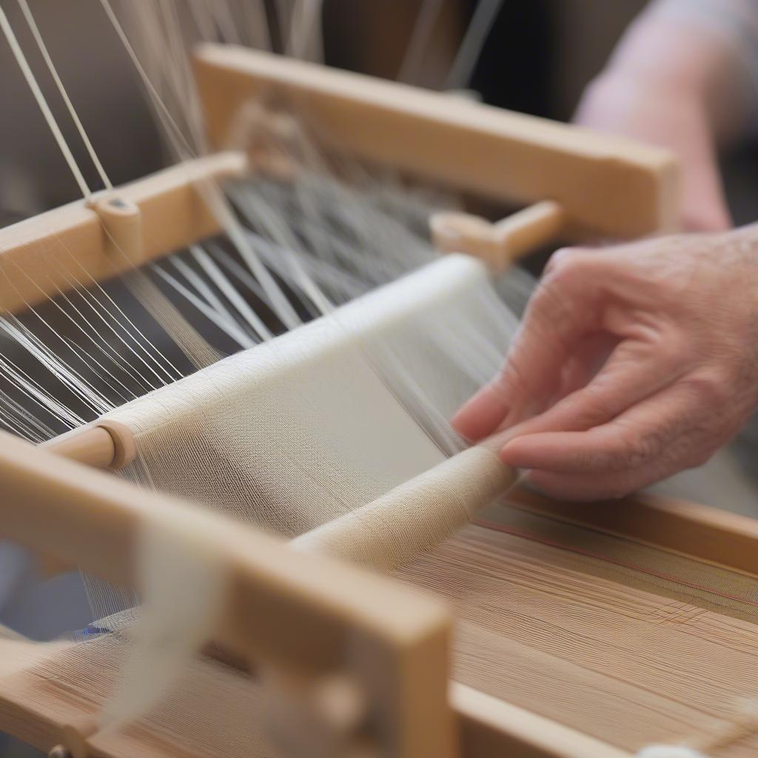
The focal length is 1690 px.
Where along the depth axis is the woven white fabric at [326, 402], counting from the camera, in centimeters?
66.1 cm.
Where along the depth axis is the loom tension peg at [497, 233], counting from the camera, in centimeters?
79.4 cm.
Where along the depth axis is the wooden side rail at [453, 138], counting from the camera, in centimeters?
85.5 cm.
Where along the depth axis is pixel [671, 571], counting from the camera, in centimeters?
65.1 cm.
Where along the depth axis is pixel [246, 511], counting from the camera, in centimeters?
62.6 cm.
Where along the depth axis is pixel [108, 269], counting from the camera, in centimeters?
73.6 cm.
